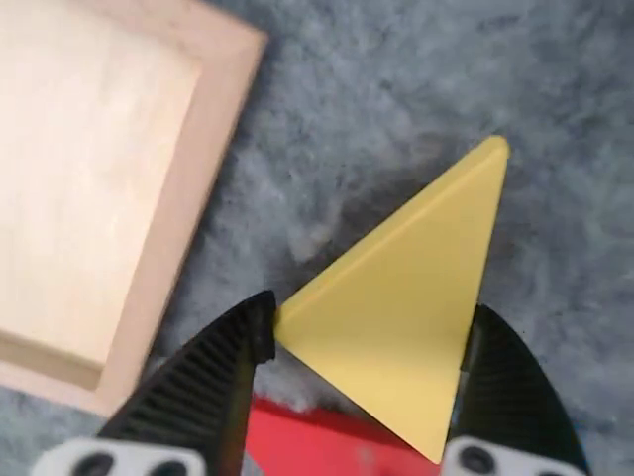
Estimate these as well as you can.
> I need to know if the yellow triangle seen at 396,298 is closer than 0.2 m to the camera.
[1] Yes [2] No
[1] Yes
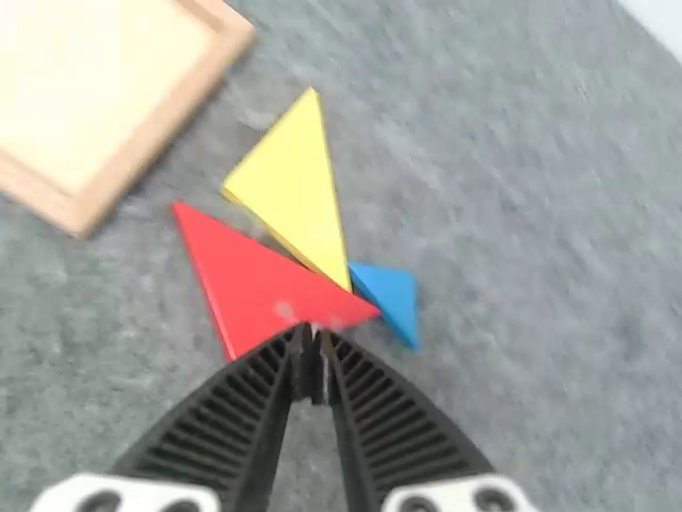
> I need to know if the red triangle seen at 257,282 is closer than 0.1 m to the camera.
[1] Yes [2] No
[2] No
